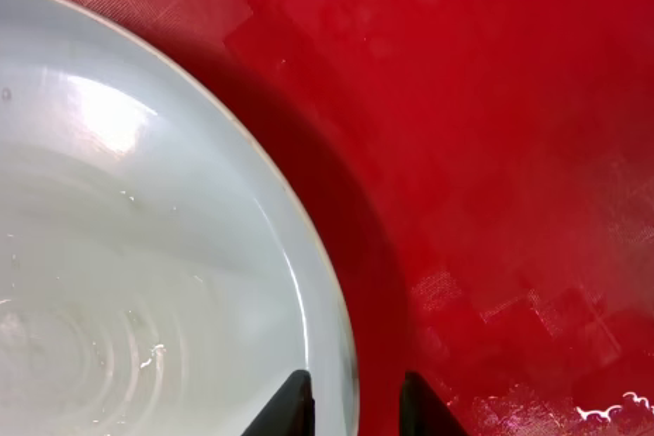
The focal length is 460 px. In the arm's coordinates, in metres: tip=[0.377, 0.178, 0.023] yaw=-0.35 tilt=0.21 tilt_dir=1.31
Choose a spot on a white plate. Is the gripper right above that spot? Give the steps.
White plate: at (127, 301)
Where the gripper would land: (357, 334)
Offset right in the image ≈ -0.062 m
Offset up in the image ≈ 0.008 m
Image right, in the arm's axes = (cos(yaw), sin(yaw)) = (cos(-0.35), sin(-0.35)) = (0.939, -0.343)
Image up, in the arm's axes = (-sin(yaw), cos(yaw)) = (0.343, 0.939)
Move = offset right * image right + offset up * image up = -0.062 * (0.939, -0.343) + 0.008 * (0.343, 0.939) = (-0.055, 0.029) m
Goal = tip + move = (0.377, 0.178) + (-0.055, 0.029) = (0.322, 0.207) m
Distance to move = sqrt((-0.055)^2 + 0.029^2) = 0.062 m
Lined up (within 0.02 m)? 0.062 >= 0.02, so no
